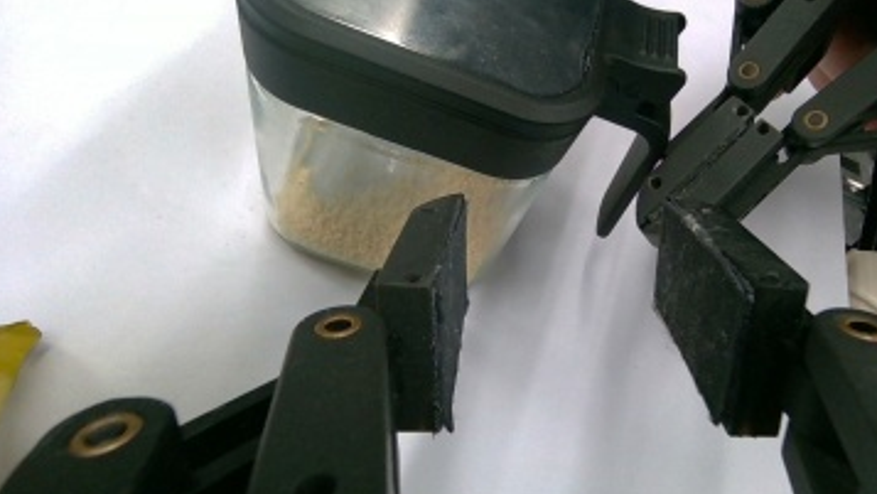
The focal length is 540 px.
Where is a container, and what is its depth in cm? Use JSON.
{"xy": [443, 50], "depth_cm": 10.5}
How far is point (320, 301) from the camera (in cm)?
15.8
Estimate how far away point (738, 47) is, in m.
0.148
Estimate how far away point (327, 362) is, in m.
0.065
